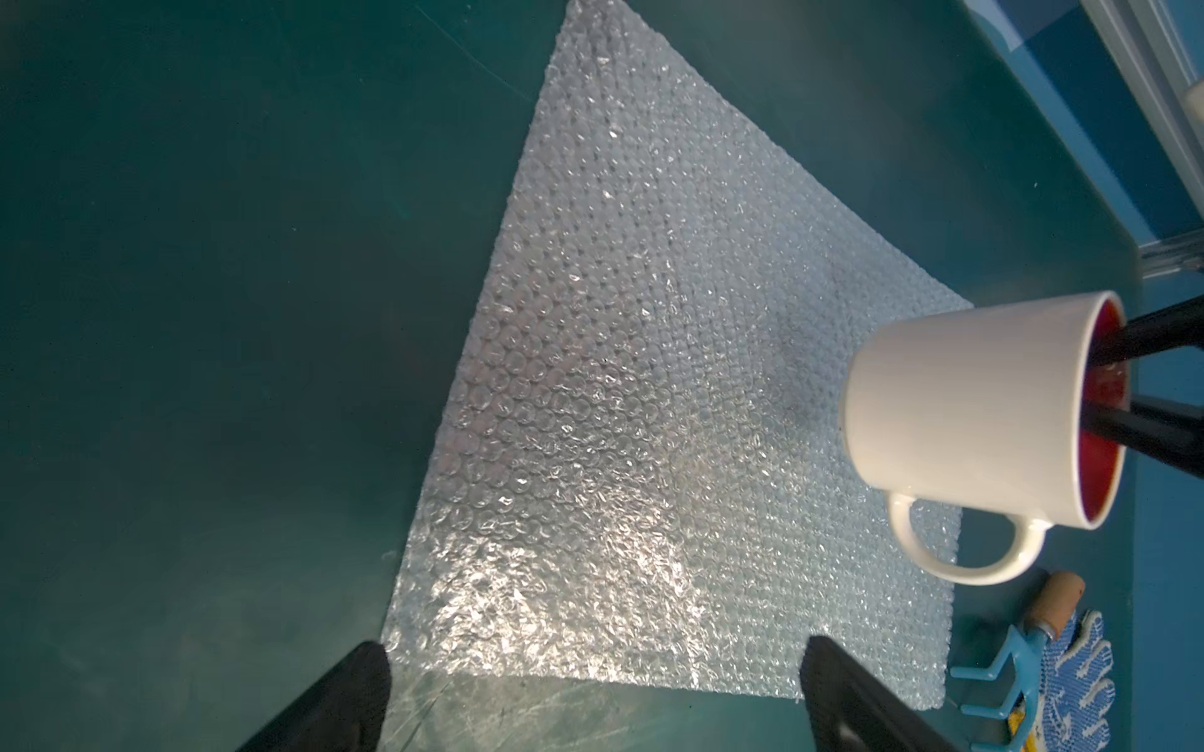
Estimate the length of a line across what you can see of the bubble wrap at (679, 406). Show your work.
Real span ≈ 30.4 cm
Endpoints: (663, 687), (700, 76)
Span in pixels = √((700 − 663)² + (687 − 76)²) = 612 px
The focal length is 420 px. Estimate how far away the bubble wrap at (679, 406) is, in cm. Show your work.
Distance from the camera = focal length × real span / span in pixels = 420 × 30.4 / 612 = 20.9 cm
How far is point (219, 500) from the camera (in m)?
0.14
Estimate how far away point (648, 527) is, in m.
0.21
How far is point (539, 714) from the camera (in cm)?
18.2
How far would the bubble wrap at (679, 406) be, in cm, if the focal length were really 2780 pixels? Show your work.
Distance from the camera = focal length × real span / span in pixels = 2780 × 30.4 / 612 = 138.1 cm
